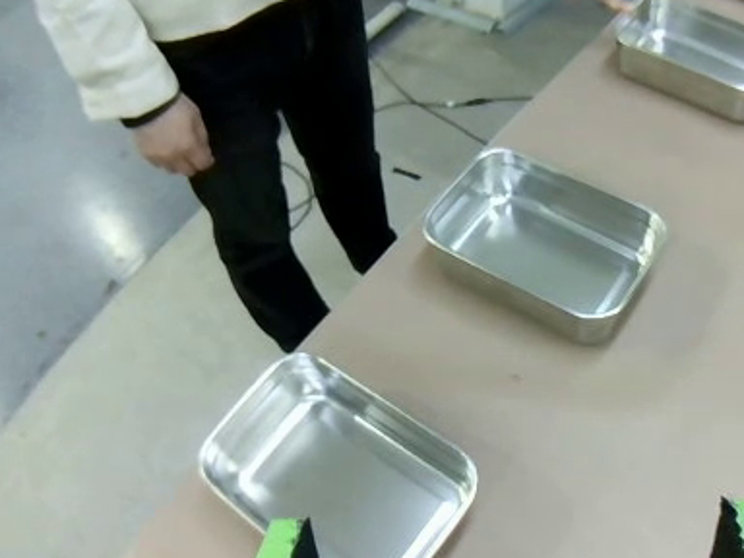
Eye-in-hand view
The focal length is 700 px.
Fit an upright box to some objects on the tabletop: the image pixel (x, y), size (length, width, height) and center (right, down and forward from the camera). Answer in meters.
- rectangular metal tray: [574, 256]; [0.183, 0.138, 0.051]; [0.143, -0.027, 0.587] m

